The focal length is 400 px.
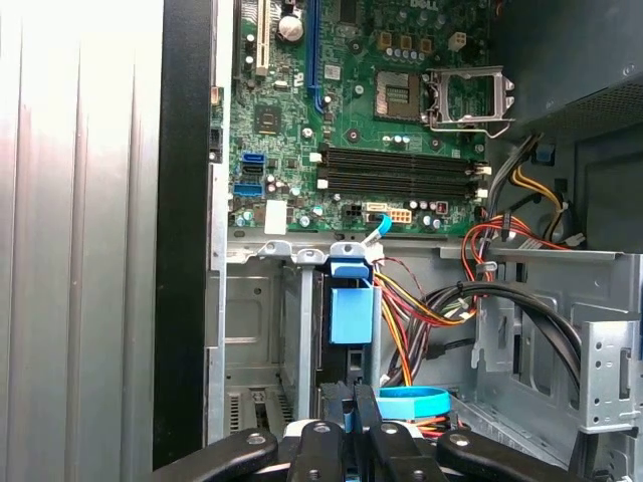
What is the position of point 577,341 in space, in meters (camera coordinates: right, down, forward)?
(0.158, 0.059, 0.243)

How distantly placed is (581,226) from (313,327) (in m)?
0.319

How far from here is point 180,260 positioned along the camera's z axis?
0.154 metres

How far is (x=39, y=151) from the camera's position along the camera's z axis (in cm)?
29.9

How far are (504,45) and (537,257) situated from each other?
7.37 inches

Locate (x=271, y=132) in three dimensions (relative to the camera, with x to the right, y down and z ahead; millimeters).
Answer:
(-40, -91, 314)

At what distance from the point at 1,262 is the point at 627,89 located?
0.451m

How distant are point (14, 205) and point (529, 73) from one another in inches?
16.18

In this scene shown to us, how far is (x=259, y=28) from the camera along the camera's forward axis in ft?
0.977

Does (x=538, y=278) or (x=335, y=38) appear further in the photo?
(x=335, y=38)

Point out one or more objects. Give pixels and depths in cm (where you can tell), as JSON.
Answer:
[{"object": "looped blue data cable", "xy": [414, 403]}, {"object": "disk", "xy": [352, 314], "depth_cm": 18.6}, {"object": "metal drive cage", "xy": [259, 321], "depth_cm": 33.0}]

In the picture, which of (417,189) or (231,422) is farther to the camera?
(417,189)

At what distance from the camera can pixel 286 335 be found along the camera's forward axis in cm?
29.0

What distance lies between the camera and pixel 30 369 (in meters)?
0.299

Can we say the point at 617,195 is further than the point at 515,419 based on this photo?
Yes

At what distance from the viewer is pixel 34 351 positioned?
0.300 metres

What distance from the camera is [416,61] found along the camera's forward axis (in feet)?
1.113

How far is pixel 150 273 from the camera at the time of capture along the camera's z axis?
317 mm
